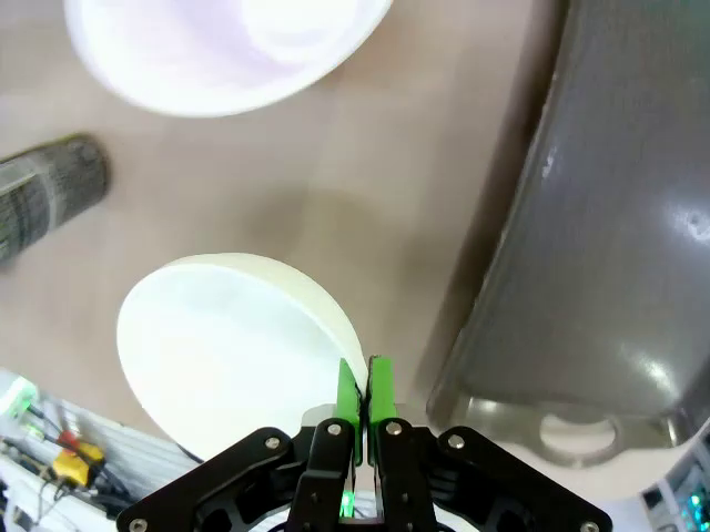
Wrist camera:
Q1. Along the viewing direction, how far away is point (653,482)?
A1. 13.6 in.

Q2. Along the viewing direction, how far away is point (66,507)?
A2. 25.2 in.

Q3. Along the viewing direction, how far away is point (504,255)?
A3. 8.7 in.

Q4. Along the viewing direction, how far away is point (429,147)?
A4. 7.9 in.

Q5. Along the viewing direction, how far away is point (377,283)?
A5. 9.4 in.

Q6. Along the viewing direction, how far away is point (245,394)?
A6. 6.8 in.

